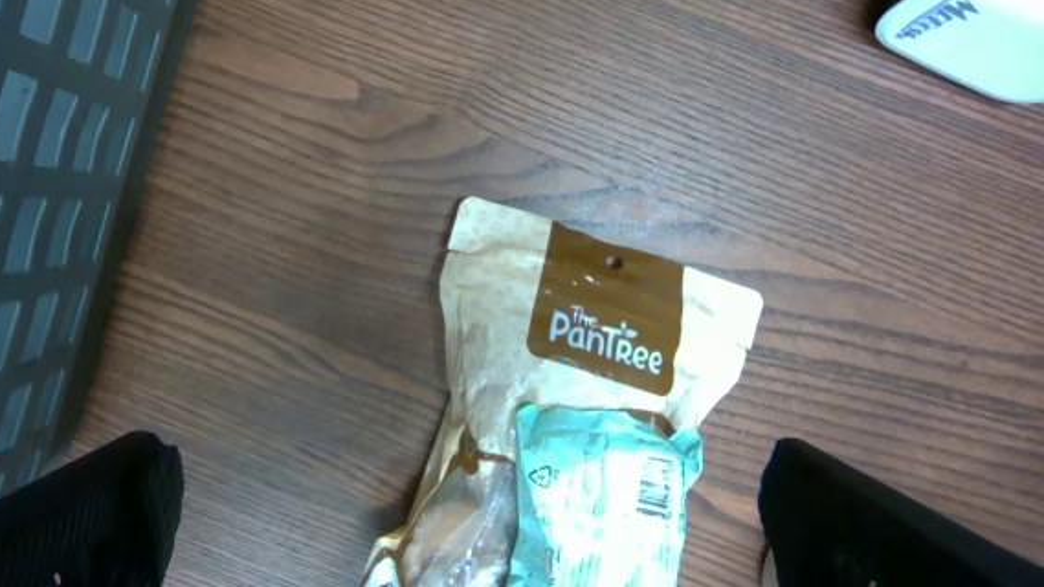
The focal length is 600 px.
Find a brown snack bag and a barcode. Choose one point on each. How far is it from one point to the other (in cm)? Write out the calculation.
Brown snack bag: at (589, 327), depth ≈ 25.8 cm
Barcode: at (659, 470), depth ≈ 23.8 cm
Gap across the image ≈ 6.0 cm
Depth gap = 25.8 - 23.8 = 2.0 cm
Straight-line distance = sqrt(gap across the image^2 + depth gap^2) = sqrt(6.0^2 + 2.0^2) = 6.3 cm
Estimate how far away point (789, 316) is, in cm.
28.9
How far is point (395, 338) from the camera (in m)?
0.291
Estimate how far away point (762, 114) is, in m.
0.286
